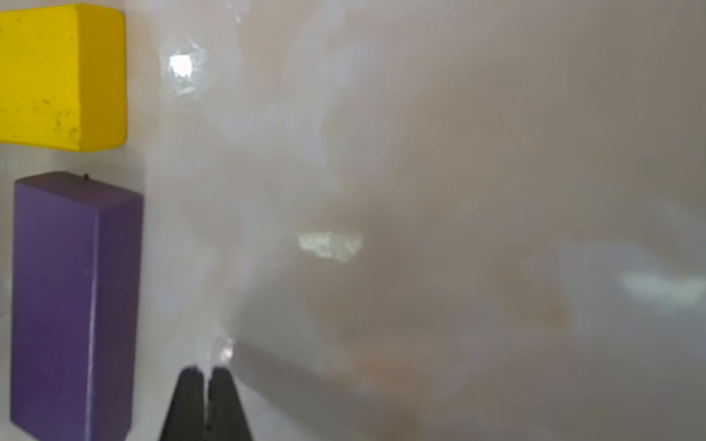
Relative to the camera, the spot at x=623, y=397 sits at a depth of 3.6 inches.
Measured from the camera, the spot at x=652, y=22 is 3.1 inches away.
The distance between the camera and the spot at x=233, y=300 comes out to 4.2 inches.
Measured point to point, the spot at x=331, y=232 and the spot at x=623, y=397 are 1.9 inches apart.
